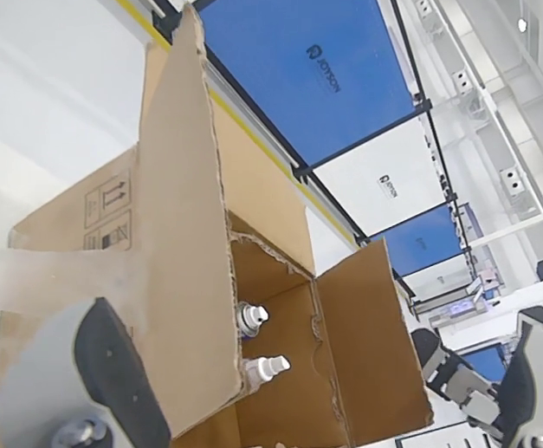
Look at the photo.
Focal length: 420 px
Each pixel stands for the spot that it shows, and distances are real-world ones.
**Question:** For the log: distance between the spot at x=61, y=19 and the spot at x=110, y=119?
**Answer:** About 1.2 feet.

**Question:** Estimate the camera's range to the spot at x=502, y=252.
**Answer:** About 19.7 feet.

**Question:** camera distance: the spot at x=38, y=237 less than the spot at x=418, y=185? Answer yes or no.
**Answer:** Yes.

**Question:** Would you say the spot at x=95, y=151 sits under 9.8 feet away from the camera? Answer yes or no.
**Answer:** Yes.

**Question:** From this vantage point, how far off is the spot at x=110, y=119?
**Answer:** About 5.5 feet.

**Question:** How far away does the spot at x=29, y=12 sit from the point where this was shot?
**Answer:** About 5.0 feet.

